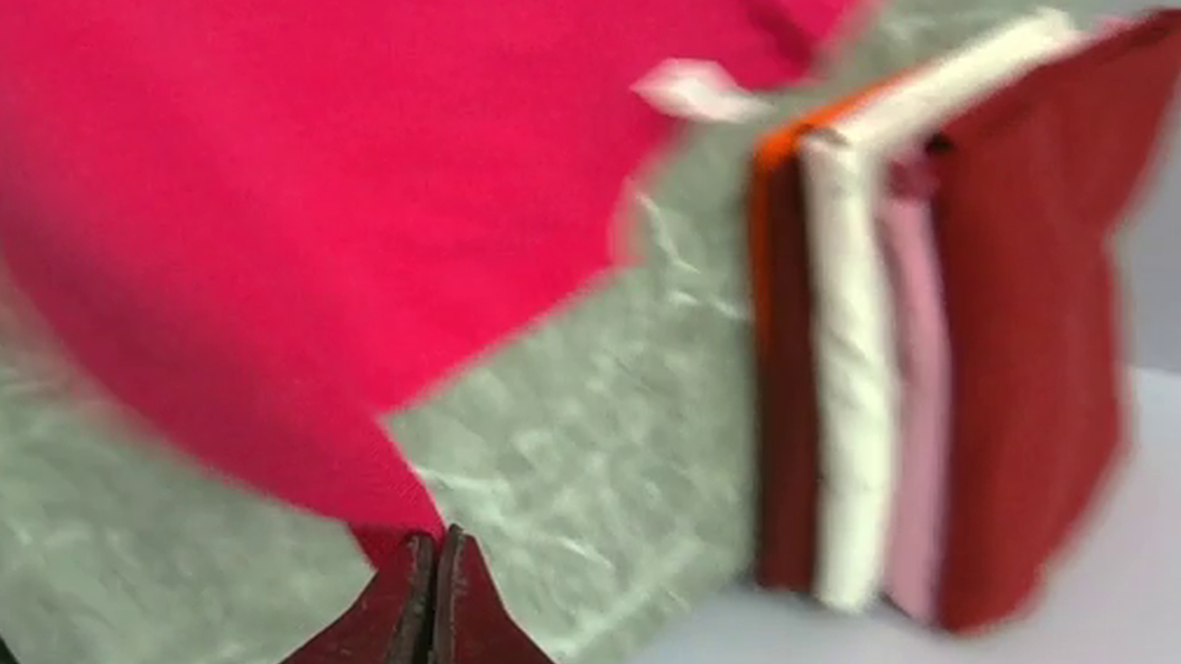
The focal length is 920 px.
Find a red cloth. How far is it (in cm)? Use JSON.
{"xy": [1044, 167], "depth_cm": 39.2}
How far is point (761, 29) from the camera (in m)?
0.41
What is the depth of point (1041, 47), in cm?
46.2
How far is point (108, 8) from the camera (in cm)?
25.7
